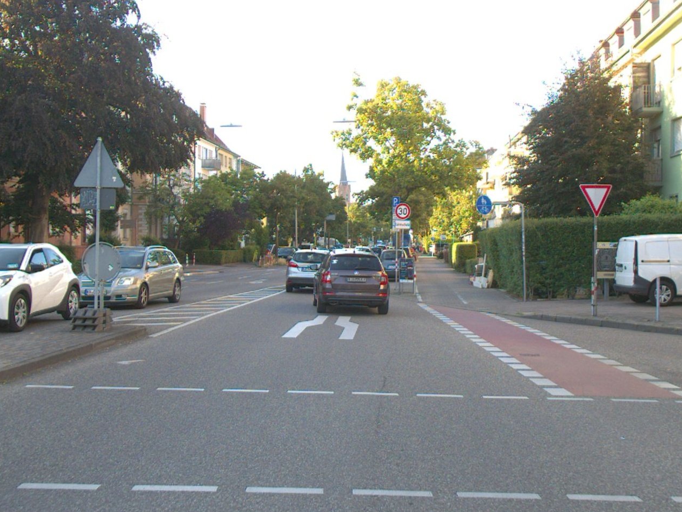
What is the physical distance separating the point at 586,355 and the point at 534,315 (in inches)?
323

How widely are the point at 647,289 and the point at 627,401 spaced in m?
14.4

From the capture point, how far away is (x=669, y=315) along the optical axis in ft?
71.1

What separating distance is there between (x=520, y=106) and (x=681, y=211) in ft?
37.4

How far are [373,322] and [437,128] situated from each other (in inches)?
1095

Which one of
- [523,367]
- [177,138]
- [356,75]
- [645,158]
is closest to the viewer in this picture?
[523,367]

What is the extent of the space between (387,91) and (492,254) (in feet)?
42.9

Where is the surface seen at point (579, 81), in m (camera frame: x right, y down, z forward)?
(10.50, -7.31, 37.91)

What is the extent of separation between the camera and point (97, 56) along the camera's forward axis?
130 ft

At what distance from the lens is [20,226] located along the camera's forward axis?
46.0 meters

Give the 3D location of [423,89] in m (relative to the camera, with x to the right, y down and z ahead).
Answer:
(4.59, -8.88, 48.48)

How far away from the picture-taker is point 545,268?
2696 cm

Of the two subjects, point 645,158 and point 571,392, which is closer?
point 571,392

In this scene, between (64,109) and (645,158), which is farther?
(64,109)

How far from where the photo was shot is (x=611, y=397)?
949 cm

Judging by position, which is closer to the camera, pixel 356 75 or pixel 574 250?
pixel 574 250

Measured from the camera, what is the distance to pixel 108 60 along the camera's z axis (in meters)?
40.1

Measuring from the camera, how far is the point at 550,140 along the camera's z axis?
3700 centimetres

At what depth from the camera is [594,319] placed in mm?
19881

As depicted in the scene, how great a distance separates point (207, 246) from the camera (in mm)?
77988

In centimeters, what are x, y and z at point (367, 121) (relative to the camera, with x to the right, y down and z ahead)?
(146, -700, 4721)

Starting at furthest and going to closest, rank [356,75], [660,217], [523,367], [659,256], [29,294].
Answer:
[356,75] → [660,217] → [659,256] → [29,294] → [523,367]

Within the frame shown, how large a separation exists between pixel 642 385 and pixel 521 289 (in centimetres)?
1763
